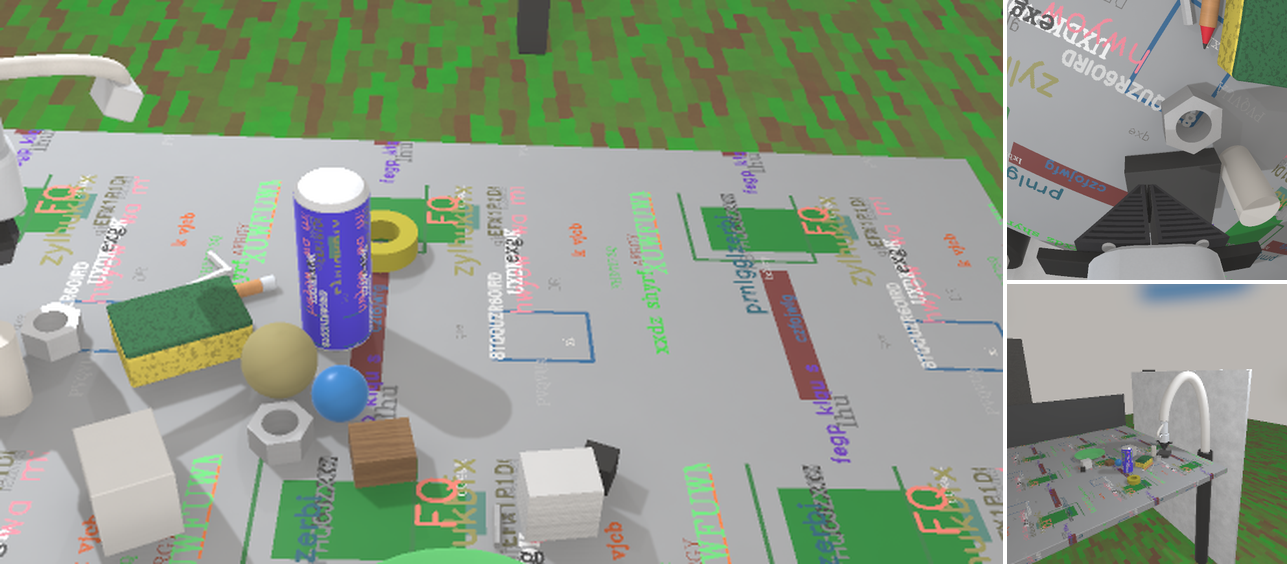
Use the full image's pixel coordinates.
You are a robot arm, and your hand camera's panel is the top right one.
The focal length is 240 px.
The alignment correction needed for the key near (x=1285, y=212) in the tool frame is 17.1 centimetres to the right and 10.6 centimetres down.
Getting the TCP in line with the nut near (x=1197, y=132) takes 4.0 centimetres to the right and 0.9 centimetres up.
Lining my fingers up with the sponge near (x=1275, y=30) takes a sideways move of 7.1 centimetres to the right.
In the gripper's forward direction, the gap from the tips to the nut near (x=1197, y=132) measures 5.0 centimetres.
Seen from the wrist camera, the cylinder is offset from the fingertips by 7.0 centimetres to the right.
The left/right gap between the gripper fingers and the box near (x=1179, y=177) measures 2.7 centimetres to the right.
